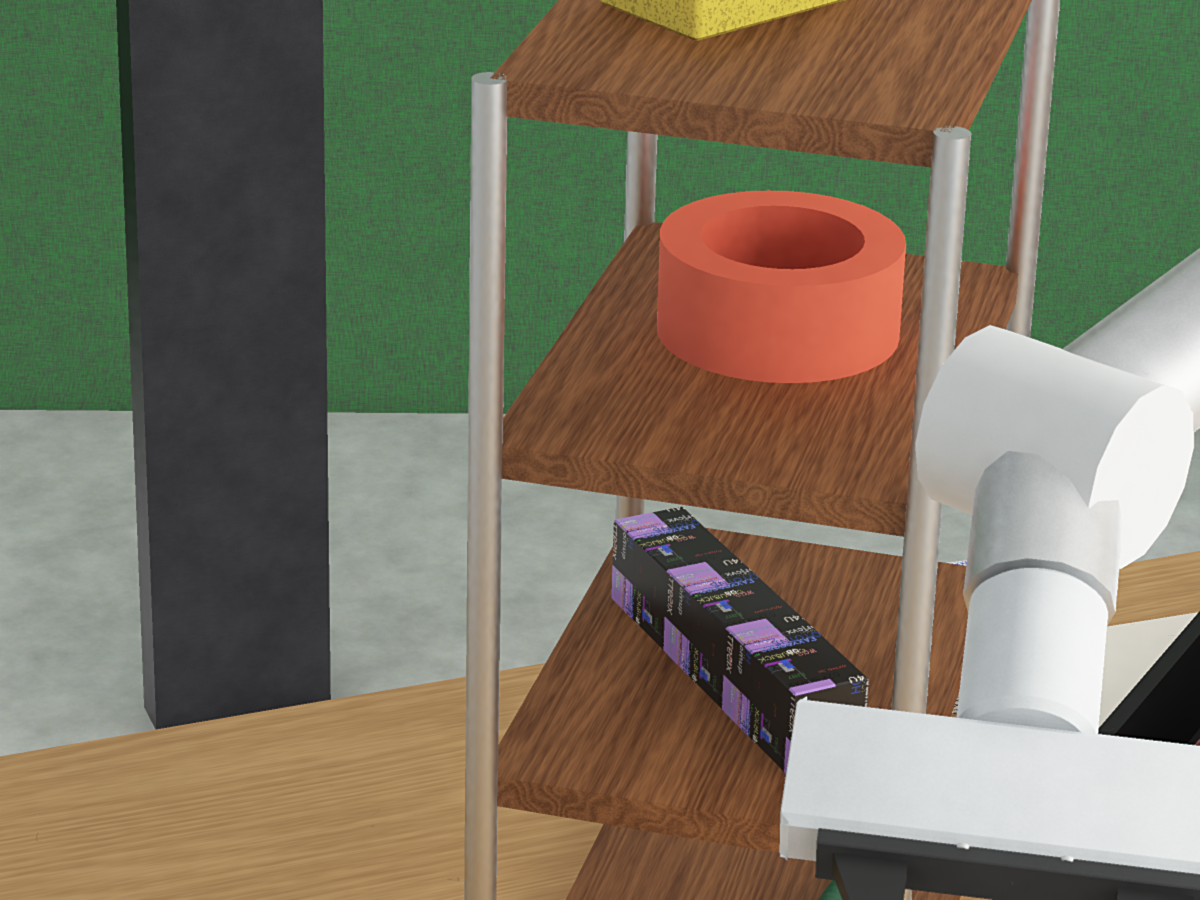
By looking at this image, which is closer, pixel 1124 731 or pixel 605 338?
pixel 605 338

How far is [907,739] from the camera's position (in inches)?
44.60

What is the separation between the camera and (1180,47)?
13.700 ft

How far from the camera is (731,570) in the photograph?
163.7 centimetres

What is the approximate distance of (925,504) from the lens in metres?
1.425

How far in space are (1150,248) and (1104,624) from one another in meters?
3.186

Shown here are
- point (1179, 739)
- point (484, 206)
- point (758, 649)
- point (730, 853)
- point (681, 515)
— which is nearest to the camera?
point (484, 206)

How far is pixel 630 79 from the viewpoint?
1405 millimetres

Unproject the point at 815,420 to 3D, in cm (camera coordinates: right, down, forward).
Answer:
(9.6, -1.3, 150.6)

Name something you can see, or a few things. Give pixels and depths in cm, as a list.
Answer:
- box [726,627]: 158.7 cm

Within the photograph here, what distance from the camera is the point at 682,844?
71.26 inches

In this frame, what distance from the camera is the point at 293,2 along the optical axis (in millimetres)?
3335

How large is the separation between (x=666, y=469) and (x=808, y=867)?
405 millimetres

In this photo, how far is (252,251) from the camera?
3.434 m

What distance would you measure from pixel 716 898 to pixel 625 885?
0.159ft

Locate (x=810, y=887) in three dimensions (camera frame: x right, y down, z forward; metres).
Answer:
(0.110, 0.229, 1.776)

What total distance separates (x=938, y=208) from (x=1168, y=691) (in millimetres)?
588

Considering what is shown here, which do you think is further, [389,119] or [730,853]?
[389,119]
